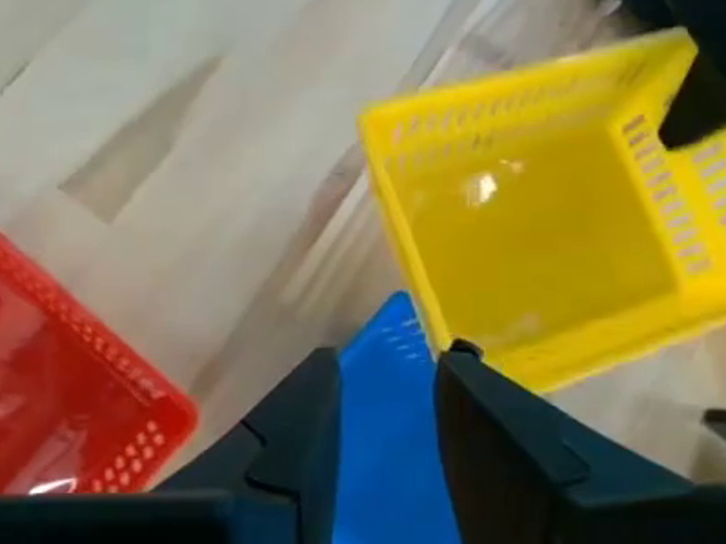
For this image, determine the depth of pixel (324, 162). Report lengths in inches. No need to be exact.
13 inches
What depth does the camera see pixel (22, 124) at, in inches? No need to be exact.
11 inches
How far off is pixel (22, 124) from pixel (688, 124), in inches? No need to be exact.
12 inches
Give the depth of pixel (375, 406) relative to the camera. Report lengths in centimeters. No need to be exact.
33 centimeters
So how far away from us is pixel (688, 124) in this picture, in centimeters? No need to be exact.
25 centimeters
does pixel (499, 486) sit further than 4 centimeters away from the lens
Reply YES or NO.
YES
